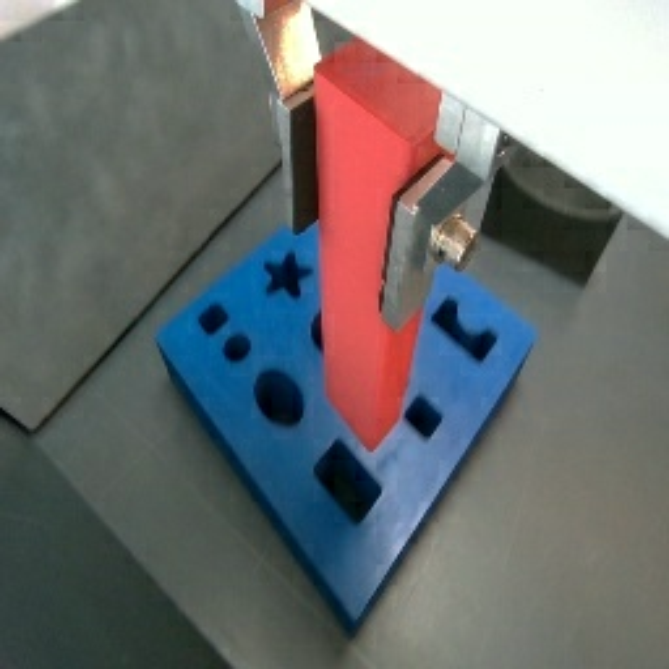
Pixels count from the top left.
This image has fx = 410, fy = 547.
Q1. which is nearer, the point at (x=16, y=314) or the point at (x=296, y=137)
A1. point at (x=296, y=137)

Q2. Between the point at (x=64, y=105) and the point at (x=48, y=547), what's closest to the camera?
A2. point at (x=48, y=547)

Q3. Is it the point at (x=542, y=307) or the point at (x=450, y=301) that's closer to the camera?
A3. point at (x=450, y=301)

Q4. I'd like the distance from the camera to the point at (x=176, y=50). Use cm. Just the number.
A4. 44.7

